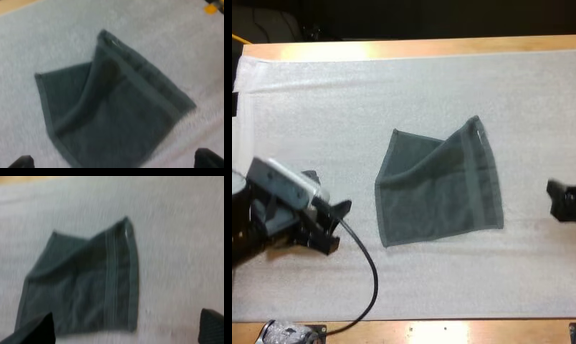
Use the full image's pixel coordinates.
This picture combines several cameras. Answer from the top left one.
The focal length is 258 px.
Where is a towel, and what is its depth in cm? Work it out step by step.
Position in the image: (114, 105)
Endpoints: (58, 150), (145, 59)
Size in the image = √((145 - 58)² + (150 - 59)²) = 126 px
True size ≈ 24.8 cm
Distance from the camera = focal length · true size / size in the image = 258 · 24.8 / 126 = 50.8 cm
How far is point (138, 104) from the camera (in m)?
0.486
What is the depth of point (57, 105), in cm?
46.4
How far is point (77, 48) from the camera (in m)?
0.528
